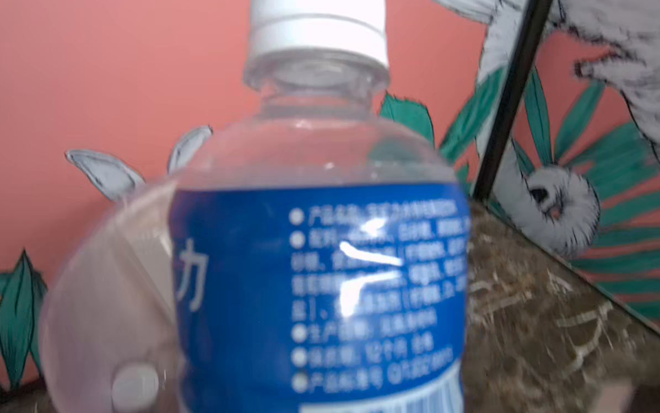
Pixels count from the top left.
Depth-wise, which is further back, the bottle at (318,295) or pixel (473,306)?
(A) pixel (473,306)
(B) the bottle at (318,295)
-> (A) pixel (473,306)
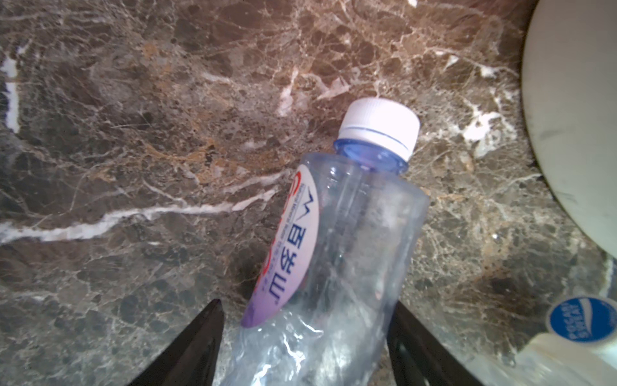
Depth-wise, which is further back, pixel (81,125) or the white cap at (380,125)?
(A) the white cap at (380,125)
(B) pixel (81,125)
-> (B) pixel (81,125)
